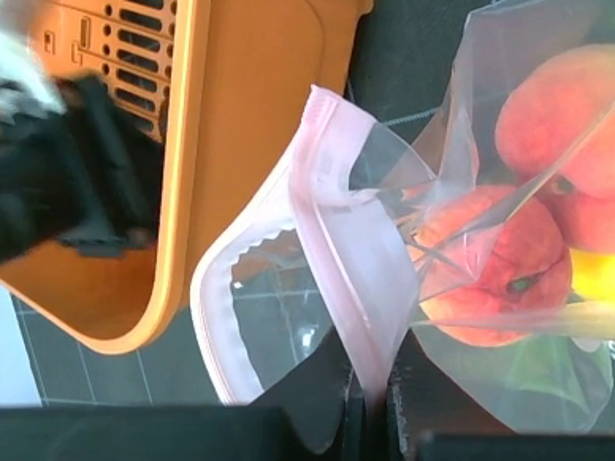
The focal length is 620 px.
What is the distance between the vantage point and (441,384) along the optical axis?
0.092 meters

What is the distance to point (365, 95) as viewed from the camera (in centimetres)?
41.0

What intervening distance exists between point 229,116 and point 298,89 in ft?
0.193

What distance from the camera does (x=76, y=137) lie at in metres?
0.330

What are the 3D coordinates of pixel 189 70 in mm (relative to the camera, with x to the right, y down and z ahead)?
(-48, -67, 267)

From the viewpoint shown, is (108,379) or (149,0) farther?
(108,379)

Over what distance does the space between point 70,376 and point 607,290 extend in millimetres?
627

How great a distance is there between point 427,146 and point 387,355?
0.292m

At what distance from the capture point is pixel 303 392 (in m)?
0.090

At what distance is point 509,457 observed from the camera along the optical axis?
31 millimetres

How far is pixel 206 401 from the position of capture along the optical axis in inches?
22.89

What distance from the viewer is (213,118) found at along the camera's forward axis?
292mm

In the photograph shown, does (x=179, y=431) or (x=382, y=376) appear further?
(x=382, y=376)

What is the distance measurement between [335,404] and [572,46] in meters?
0.295

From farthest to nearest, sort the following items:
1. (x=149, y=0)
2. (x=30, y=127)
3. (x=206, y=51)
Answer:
(x=149, y=0)
(x=30, y=127)
(x=206, y=51)

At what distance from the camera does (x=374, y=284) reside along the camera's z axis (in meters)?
0.115

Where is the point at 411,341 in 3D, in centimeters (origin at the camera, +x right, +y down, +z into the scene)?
(1.9, 2.1, 11.3)

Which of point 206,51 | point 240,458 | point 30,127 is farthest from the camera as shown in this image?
point 30,127

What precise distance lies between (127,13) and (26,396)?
20.25 inches

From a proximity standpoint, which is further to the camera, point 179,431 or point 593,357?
point 593,357

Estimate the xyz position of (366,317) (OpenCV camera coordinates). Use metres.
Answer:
(0.011, 0.015, 0.109)

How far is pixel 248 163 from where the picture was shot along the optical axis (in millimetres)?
328

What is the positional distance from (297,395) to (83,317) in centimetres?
31.6
